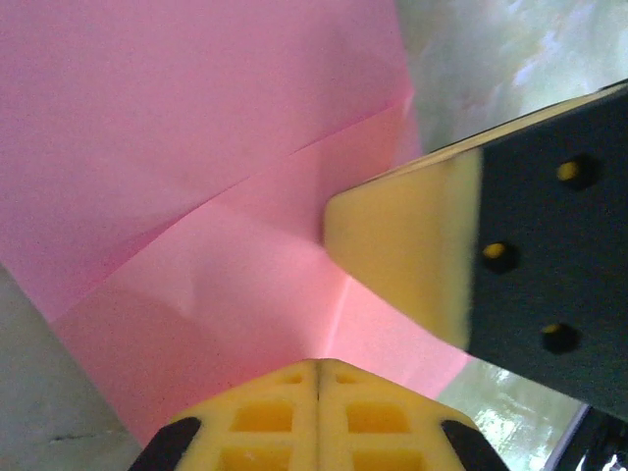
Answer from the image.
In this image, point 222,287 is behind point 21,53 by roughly 2.7 cm.
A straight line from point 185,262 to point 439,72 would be 9.0 cm long.
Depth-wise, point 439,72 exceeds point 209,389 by 2.8 cm.
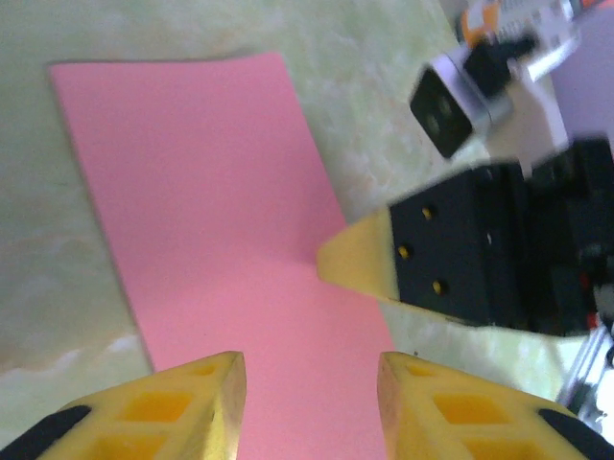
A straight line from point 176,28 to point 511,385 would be 36.1 cm long.
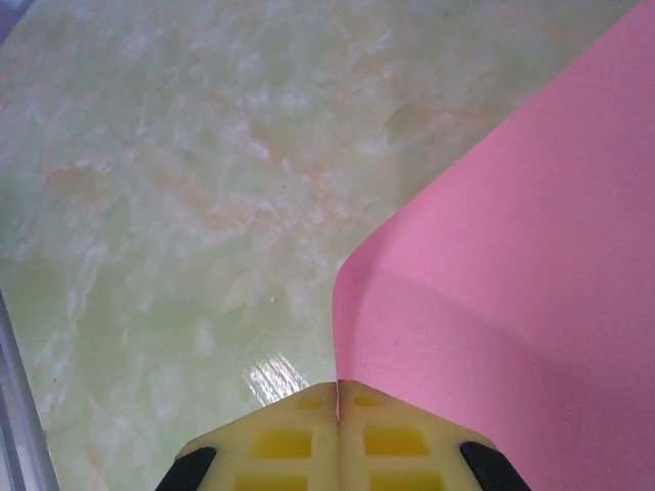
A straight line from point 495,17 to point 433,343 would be 14.0 cm long.
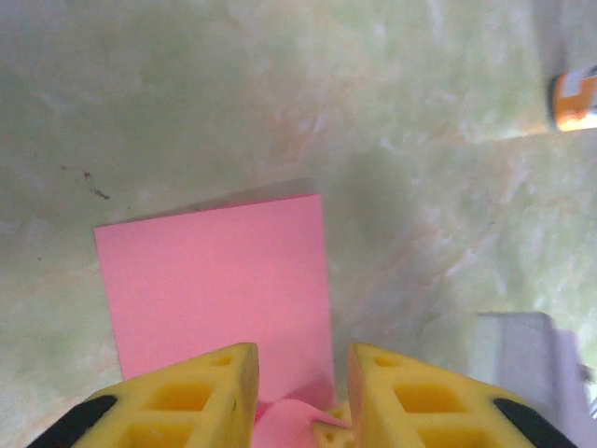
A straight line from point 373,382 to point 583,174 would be 44.4 cm long.
